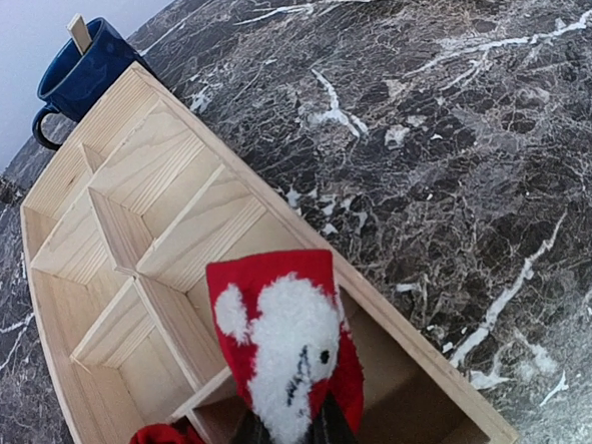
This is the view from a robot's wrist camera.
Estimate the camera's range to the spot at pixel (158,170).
It's 21.5 centimetres away.
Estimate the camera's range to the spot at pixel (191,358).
The camera is 14.1 centimetres from the spot at pixel (191,358).
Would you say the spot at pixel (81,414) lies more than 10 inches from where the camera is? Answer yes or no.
No.
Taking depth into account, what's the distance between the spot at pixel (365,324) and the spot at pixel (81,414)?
Roughly 15.2 centimetres.
